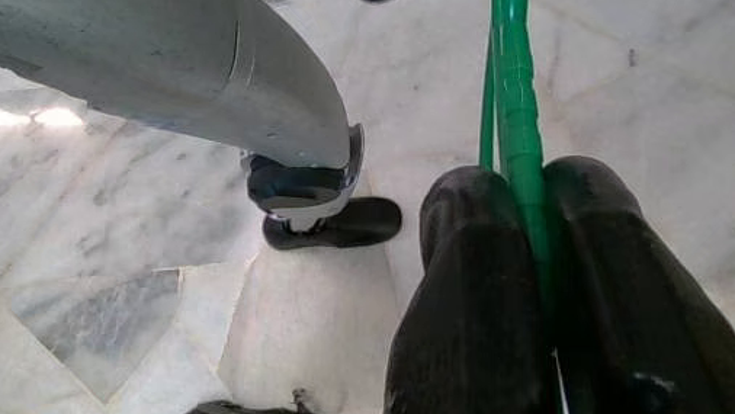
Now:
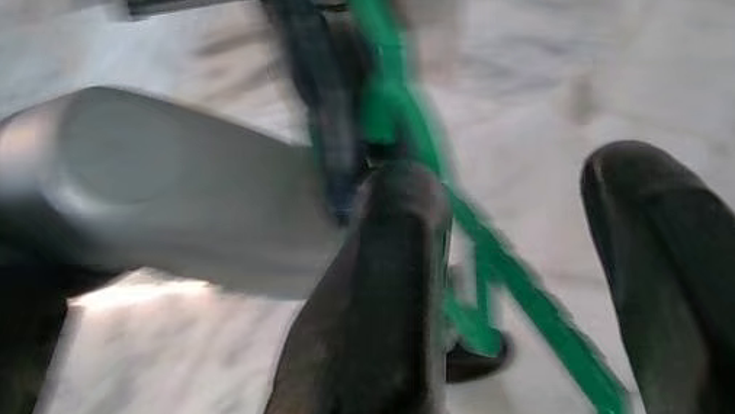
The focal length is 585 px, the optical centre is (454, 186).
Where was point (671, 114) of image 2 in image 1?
[595, 13]
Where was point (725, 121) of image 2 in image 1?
[643, 30]
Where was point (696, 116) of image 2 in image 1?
[617, 20]
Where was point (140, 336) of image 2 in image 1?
out of view
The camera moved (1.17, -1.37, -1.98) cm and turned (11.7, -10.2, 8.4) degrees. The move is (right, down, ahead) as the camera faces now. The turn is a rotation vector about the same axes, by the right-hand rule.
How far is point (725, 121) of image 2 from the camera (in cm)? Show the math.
Same point in image 1: (643, 30)
Lens distortion: small
Without the rotation = (643, 30) rotated by (-11.7, 10.2, -8.4) degrees = (738, 112)
Parallax in x = 738 - 725 = 13 px
Pixels from centre = 738 - 454 = 284 px
Depth = (focal length · move right - pixels from centre · move ahead) / parallax = (585 · 1.17 - 284 · (-1.98)) / 13 = (684.45 - (-562.32)) / 13 = 1246.77 / 13 = 95.9 cm
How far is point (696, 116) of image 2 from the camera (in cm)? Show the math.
Same point in image 1: (617, 20)
Lens distortion: small
Without the rotation = (617, 20) rotated by (-11.7, 10.2, -8.4) degrees = (708, 107)
Parallax in x = 708 - 696 = 12 px
Pixels from centre = 708 - 454 = 254 px
Depth = (focal length · move right - pixels from centre · move ahead) / parallax = (585 · 1.17 - 254 · (-1.98)) / 12 = (684.45 - (-502.92)) / 12 = 1187.37 / 12 = 98.9 cm
